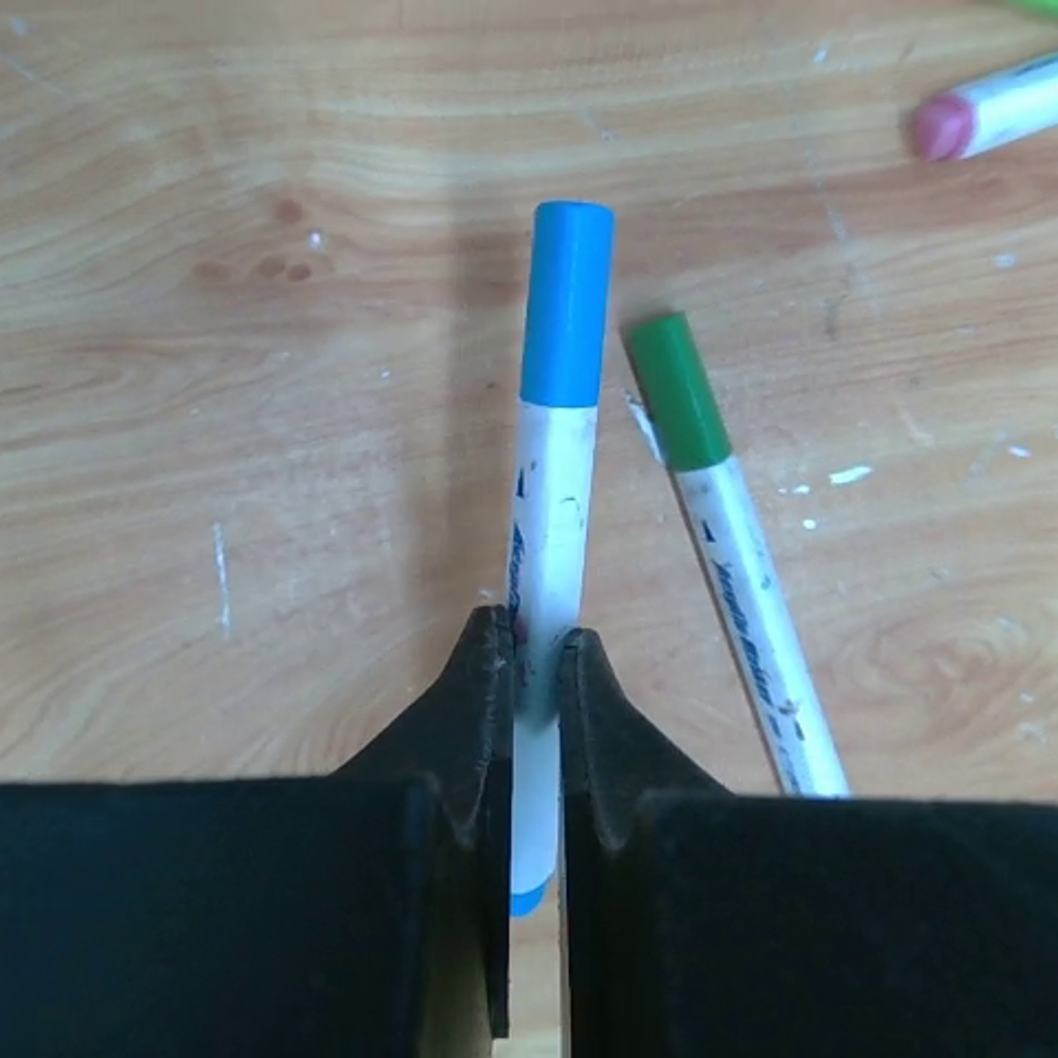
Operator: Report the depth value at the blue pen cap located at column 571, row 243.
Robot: 12.6 centimeters
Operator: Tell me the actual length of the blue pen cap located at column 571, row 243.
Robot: 3.0 centimeters
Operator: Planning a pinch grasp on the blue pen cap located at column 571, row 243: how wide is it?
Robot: 1.2 centimeters
